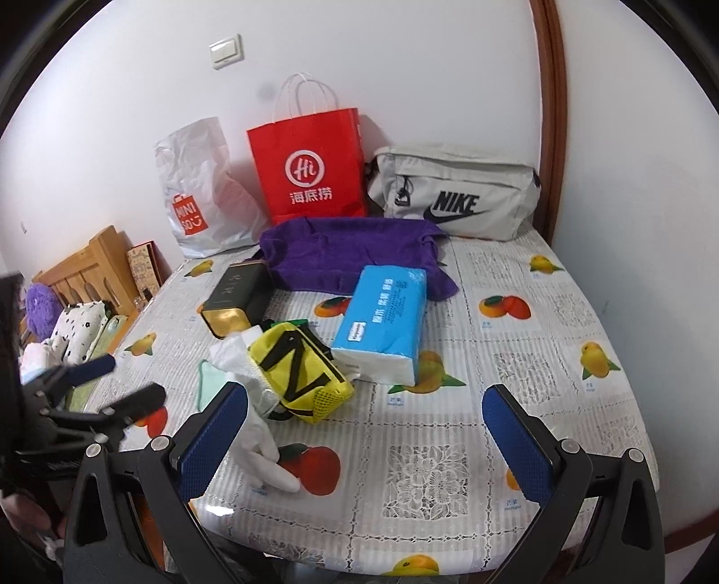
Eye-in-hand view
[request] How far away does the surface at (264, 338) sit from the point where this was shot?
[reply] 10.8in
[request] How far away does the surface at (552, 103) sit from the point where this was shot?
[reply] 17.0in
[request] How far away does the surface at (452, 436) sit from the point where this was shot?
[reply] 9.8in
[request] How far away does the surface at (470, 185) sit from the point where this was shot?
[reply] 19.2in
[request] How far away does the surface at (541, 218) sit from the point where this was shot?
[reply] 25.6in
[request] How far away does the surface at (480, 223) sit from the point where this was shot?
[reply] 20.3in
